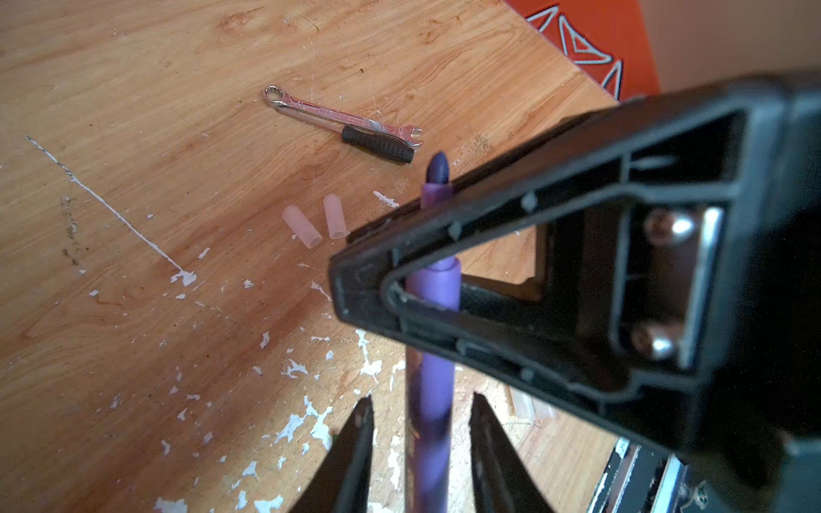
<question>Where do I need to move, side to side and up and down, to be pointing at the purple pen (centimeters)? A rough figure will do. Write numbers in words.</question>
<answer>one centimetre right, then five centimetres up</answer>
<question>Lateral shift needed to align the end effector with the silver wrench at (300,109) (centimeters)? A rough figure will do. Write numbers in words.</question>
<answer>twelve centimetres left</answer>
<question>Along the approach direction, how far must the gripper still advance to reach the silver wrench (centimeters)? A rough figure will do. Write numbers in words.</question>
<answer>twenty-six centimetres</answer>
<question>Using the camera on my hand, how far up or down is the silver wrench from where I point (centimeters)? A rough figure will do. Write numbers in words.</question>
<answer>seven centimetres up</answer>
